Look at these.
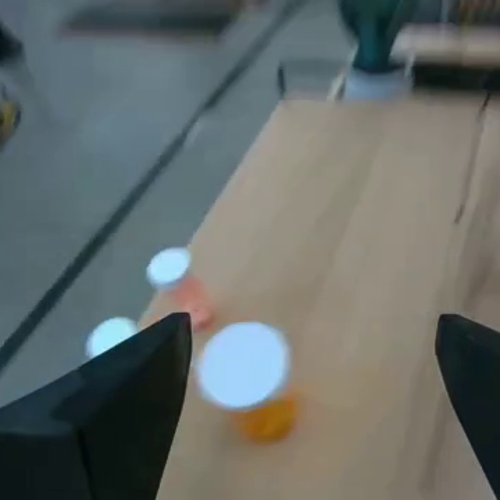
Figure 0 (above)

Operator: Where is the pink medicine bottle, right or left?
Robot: Left
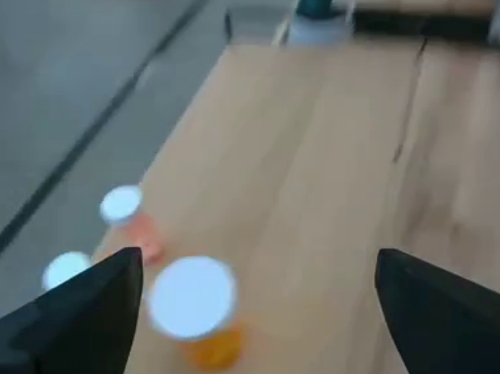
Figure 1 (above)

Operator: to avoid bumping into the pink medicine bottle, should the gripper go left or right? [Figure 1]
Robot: Right
